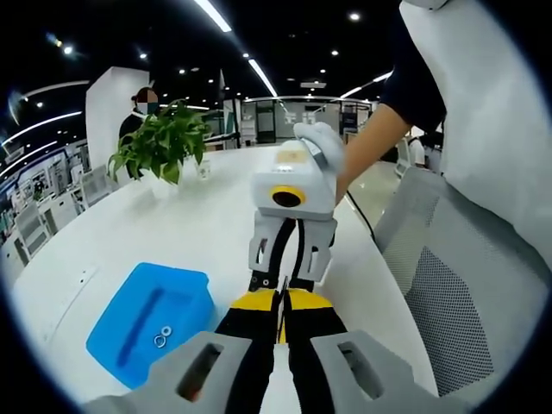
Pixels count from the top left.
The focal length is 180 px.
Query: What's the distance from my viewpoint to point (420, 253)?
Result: 22.5 cm.
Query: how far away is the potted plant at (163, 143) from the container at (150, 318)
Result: 44.4 cm.
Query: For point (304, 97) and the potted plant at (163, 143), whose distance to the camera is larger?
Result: Point (304, 97).
